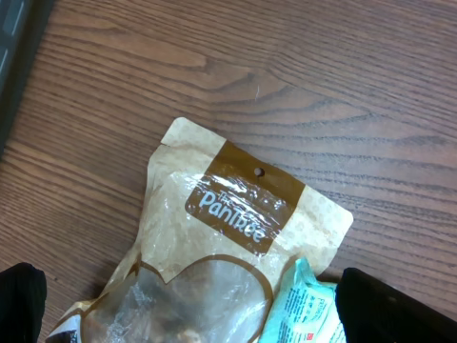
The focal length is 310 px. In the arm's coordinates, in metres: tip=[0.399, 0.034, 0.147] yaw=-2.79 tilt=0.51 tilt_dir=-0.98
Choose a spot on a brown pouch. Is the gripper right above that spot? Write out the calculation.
Brown pouch: at (236, 219)
Going straight down, the gripper lands at: (209, 226)
Error right in the image: about 0.019 m
Error up in the image: about 0.005 m
Image right, in the arm's axes = (cos(yaw), sin(yaw)) = (cos(-2.79), sin(-2.79)) = (-0.939, -0.344)
Image up, in the arm's axes = (-sin(yaw), cos(yaw)) = (0.344, -0.939)
Move = error right * image right + error up * image up = 0.019 * (-0.939, -0.344) + 0.005 * (0.344, -0.939) = (-0.016, -0.011) m
Target = tip + move = (0.399, 0.034) + (-0.016, -0.011) = (0.383, 0.023) m
Distance to move = sqrt((-0.016)^2 + (-0.011)^2) = 0.019 m
Lined up (within 0.02 m)? 0.019 < 0.02, so yes
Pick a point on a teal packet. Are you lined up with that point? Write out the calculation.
Teal packet: at (304, 320)
Going straight down, the gripper lands at: (209, 226)
Error right in the image: about 0.064 m
Error up in the image: about -0.060 m
Image right, in the arm's axes = (cos(yaw), sin(yaw)) = (cos(-2.79), sin(-2.79)) = (-0.939, -0.344)
Image up, in the arm's axes = (-sin(yaw), cos(yaw)) = (0.344, -0.939)
Move = error right * image right + error up * image up = 0.064 * (-0.939, -0.344) + (-0.060) * (0.344, -0.939) = (-0.081, 0.034) m
Target = tip + move = (0.399, 0.034) + (-0.081, 0.034) = (0.318, 0.068) m
Distance to move = sqrt((-0.081)^2 + 0.034^2) = 0.088 m
Lined up (within 0.02 m)? 0.088 >= 0.02, so no
